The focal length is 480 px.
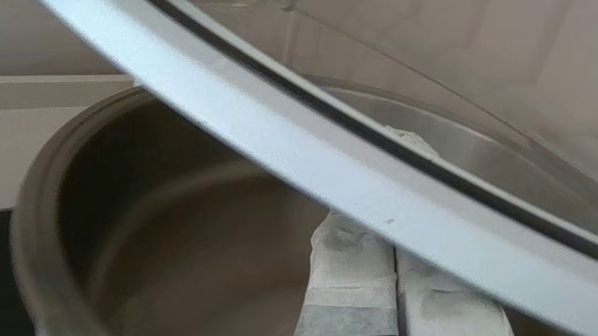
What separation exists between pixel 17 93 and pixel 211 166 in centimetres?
25.2

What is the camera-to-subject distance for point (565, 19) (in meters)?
0.365

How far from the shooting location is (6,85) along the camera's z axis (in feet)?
1.545

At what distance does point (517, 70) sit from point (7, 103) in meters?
0.473

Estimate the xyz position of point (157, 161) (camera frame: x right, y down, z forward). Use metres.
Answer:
(-0.089, -0.004, 0.311)

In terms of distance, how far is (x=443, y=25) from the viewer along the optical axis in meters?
0.467

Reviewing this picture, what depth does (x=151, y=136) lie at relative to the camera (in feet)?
0.991

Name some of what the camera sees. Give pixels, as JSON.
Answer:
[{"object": "pot", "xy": [168, 241]}]

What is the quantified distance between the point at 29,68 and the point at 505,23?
1.548 ft

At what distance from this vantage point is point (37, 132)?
0.449m

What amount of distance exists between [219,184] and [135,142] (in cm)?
7.4

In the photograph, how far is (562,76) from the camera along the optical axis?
14.54 inches

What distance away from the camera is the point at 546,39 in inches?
14.92

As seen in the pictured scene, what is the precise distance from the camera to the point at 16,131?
0.444 metres

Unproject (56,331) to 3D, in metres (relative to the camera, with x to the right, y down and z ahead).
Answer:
(-0.069, 0.047, 0.143)
